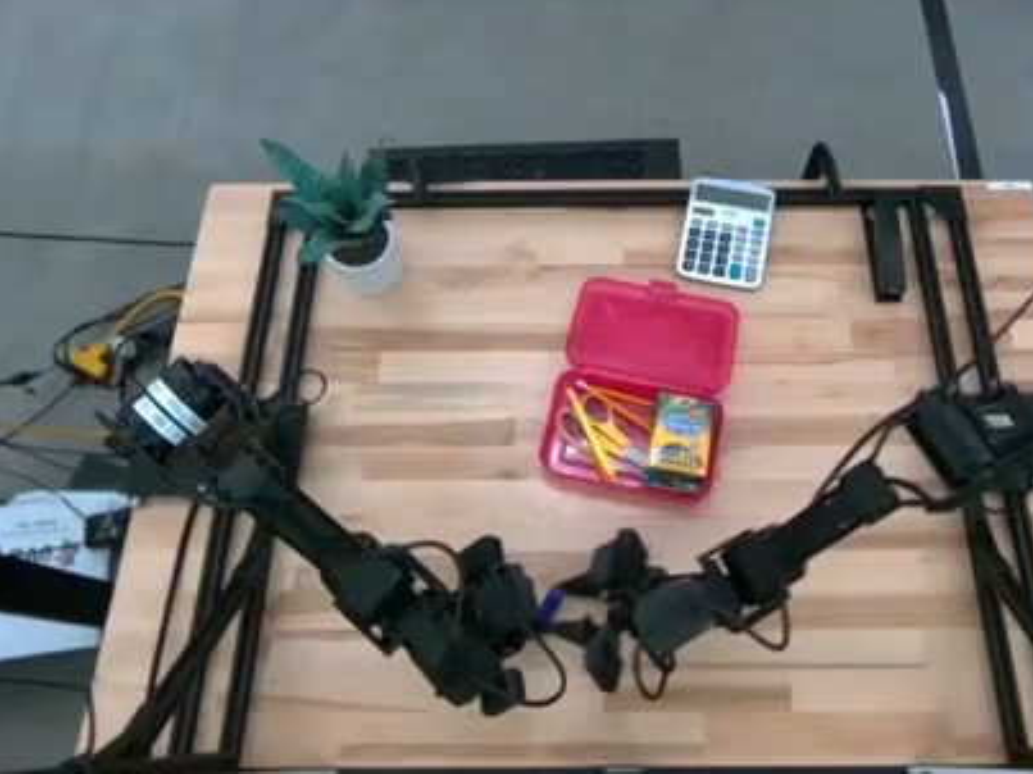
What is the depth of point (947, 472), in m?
0.691
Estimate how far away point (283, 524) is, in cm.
68.8
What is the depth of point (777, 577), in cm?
79.9
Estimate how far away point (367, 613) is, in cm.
76.7
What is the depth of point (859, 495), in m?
0.705
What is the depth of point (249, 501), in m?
0.660
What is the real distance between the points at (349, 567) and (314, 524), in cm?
6.6
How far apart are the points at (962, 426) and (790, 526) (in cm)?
18.7
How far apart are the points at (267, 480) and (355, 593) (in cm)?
15.7
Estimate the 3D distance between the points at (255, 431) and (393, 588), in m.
0.213
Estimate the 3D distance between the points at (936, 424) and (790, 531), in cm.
17.7
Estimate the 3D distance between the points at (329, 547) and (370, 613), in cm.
8.9
